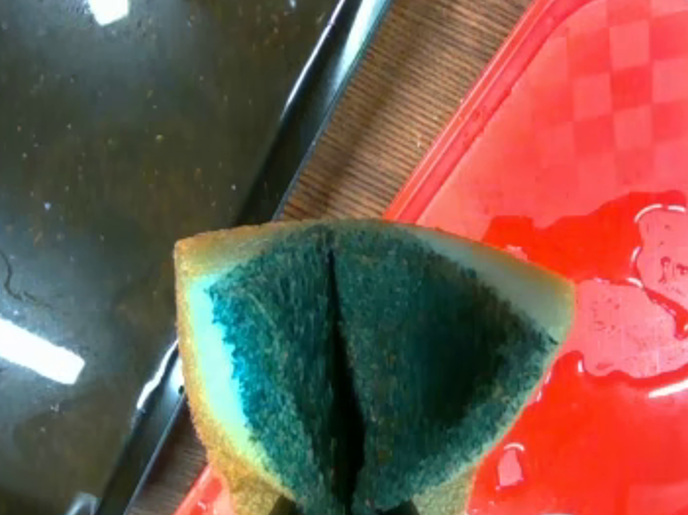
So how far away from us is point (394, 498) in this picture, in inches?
Depth: 3.1 inches.
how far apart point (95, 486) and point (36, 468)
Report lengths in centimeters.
Best guess: 2.2 centimeters.
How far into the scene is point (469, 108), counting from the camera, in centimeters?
It's 19.7 centimeters away.
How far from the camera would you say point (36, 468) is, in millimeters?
231 millimeters from the camera.
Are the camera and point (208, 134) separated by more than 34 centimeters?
no
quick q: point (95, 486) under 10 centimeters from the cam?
no
